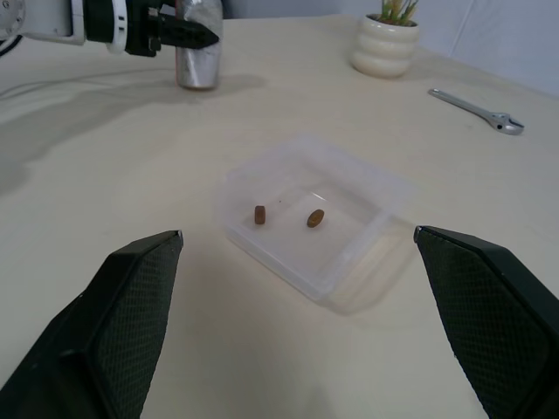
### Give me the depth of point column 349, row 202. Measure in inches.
11.6 inches

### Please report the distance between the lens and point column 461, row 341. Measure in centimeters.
7.9 centimeters

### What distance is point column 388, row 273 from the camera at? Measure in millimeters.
240 millimeters

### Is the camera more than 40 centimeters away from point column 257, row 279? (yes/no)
no

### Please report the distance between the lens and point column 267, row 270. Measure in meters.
0.232 meters

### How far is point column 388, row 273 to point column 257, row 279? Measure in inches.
3.6 inches

